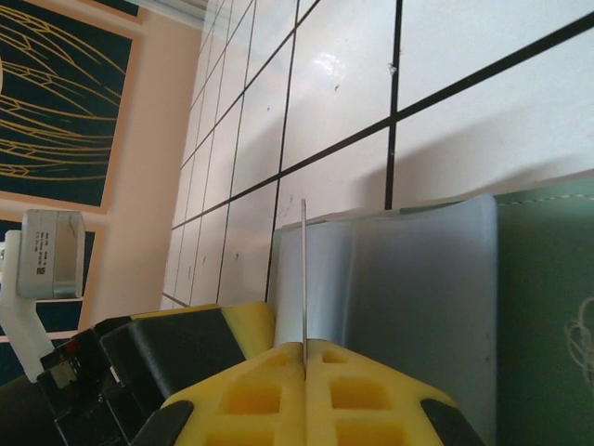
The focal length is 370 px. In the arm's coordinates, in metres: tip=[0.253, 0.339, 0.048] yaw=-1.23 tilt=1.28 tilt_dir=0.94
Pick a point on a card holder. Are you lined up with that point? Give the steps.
Card holder: at (543, 308)
Going straight down, the gripper lands at: (401, 365)
Gap right in the picture: about 0.042 m
Gap up in the picture: about 0.007 m
Picture right, in the arm's axes = (cos(yaw), sin(yaw)) = (cos(-1.23), sin(-1.23)) = (0.334, -0.942)
Picture up, in the arm's axes = (-sin(yaw), cos(yaw)) = (0.942, 0.334)
Move = gap right * picture right + gap up * picture up = 0.042 * (0.334, -0.942) + 0.007 * (0.942, 0.334) = (0.021, -0.037) m
Target = tip + move = (0.253, 0.339) + (0.021, -0.037) = (0.274, 0.302) m
Distance to move = sqrt(0.021^2 + (-0.037)^2) = 0.043 m
Lined up (within 0.02 m)? 0.043 >= 0.02, so no
